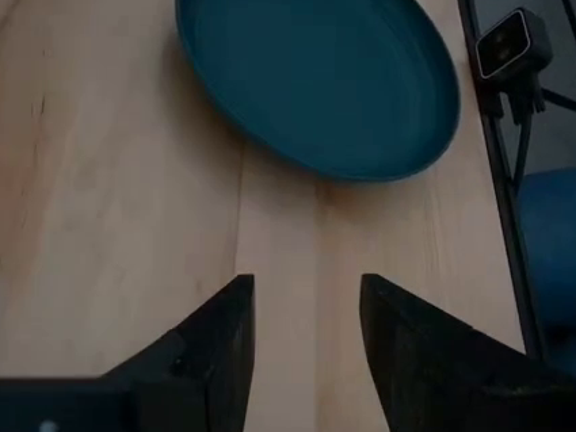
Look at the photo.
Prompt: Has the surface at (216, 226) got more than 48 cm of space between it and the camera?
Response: No

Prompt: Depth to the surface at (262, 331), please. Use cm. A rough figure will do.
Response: Around 23 cm

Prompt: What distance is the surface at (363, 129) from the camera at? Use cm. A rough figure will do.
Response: Around 30 cm

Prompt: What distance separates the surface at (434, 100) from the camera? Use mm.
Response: Around 319 mm

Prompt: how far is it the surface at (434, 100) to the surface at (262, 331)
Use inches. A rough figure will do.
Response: Around 8 in

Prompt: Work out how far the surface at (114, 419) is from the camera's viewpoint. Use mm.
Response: Around 34 mm

